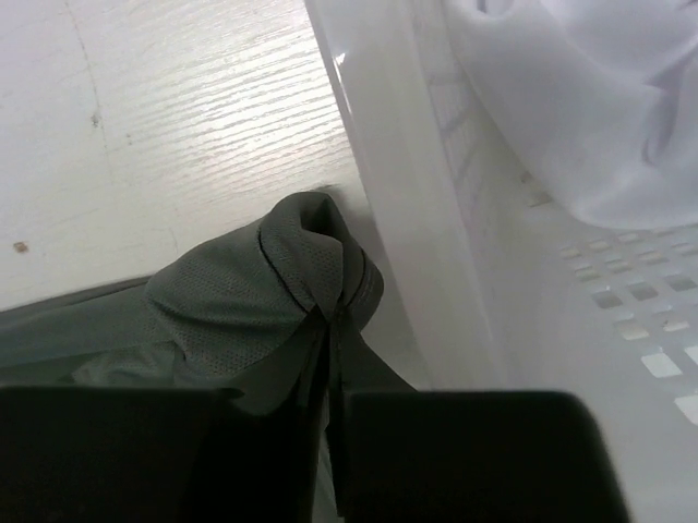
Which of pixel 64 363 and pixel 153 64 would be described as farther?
pixel 64 363

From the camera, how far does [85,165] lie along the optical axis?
0.593 ft

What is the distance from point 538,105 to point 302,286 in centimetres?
9.1

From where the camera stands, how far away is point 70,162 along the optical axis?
181 millimetres

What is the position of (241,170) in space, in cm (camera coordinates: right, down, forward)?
(-4.4, -4.0, 17.6)

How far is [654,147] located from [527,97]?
47mm

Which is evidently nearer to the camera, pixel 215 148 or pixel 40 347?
pixel 215 148

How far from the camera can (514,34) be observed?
0.099m

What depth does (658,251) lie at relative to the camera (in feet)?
0.451

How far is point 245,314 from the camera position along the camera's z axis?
6.46 inches

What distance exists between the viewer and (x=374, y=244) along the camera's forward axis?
181 mm

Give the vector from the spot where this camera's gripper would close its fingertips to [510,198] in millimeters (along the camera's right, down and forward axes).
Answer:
(69, -43, 16)

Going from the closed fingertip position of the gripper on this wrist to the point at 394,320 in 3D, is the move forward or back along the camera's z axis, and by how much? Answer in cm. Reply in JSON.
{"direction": "forward", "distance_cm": 4.3}

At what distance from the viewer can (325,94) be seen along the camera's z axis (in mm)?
163

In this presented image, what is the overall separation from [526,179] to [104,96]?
171 mm

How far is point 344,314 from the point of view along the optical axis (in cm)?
13.4

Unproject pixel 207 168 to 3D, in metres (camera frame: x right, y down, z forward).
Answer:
(-0.059, -0.041, 0.177)

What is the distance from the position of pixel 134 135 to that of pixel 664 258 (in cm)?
20.0

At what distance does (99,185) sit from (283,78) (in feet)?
0.304

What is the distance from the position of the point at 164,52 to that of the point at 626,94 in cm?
15.9

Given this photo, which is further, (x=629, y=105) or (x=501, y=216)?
(x=501, y=216)

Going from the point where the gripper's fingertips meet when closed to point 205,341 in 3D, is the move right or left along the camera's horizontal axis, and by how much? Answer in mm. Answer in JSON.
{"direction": "left", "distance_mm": 51}

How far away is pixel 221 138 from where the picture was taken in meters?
0.172

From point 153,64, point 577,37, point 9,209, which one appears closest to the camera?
point 577,37

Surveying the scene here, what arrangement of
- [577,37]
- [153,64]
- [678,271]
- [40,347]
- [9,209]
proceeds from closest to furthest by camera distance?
1. [577,37]
2. [678,271]
3. [153,64]
4. [9,209]
5. [40,347]

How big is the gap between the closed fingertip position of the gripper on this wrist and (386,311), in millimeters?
48

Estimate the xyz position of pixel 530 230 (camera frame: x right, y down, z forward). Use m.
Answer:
(0.071, -0.015, 0.168)
